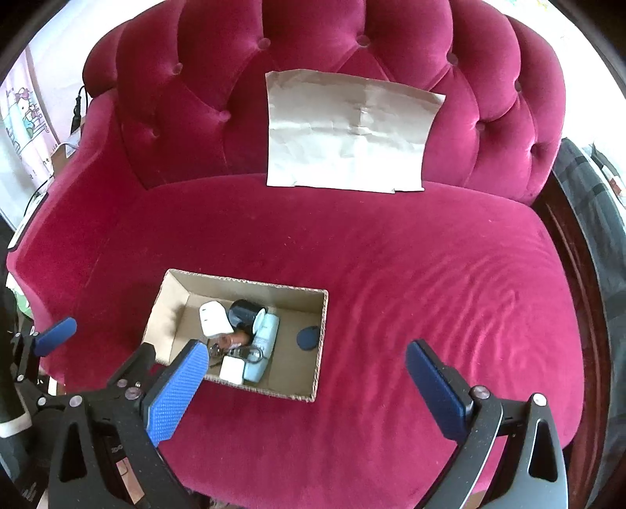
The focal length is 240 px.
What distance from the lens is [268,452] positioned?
0.222m

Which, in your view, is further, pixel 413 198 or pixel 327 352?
pixel 413 198

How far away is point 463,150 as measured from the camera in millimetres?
389

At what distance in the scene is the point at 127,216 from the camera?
0.442 m

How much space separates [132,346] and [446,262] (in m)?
0.513

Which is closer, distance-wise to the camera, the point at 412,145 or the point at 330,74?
the point at 330,74

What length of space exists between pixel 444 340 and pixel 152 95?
2.302 ft

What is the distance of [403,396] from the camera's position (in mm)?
250

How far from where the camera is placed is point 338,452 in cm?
22.0

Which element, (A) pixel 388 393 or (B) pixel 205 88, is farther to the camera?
(B) pixel 205 88

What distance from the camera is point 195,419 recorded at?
0.241 meters

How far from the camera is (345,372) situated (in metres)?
0.273

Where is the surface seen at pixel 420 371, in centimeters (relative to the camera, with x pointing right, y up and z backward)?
(5.0, -4.6, -9.2)

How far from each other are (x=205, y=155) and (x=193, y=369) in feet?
1.636

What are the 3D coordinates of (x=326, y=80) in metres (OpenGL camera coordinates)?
(0.028, 0.305, -0.300)

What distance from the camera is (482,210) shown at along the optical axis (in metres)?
0.403

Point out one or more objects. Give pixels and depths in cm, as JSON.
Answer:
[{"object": "blue disc", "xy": [307, 337], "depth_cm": 29.2}, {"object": "small white cube", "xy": [232, 370], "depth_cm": 25.2}, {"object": "open cardboard box", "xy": [250, 290], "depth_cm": 28.0}, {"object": "white charger plug", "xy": [213, 317], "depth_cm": 26.1}, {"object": "pale blue bottle", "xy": [266, 341], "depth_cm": 27.6}]

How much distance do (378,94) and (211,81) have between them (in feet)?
1.031
